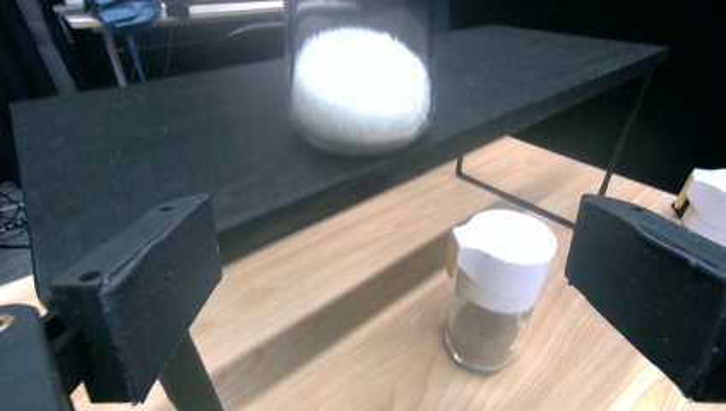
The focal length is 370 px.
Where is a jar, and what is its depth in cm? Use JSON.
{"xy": [358, 41], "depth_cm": 13.0}
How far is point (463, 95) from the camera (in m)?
0.22
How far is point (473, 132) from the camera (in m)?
0.18
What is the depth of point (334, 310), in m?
0.31
